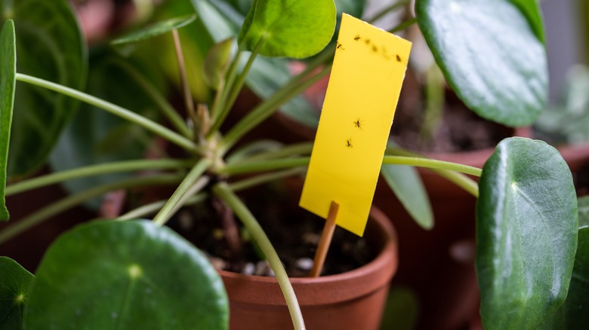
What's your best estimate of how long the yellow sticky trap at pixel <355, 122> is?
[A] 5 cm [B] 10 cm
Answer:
B
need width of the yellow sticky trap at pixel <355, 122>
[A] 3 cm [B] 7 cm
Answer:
A
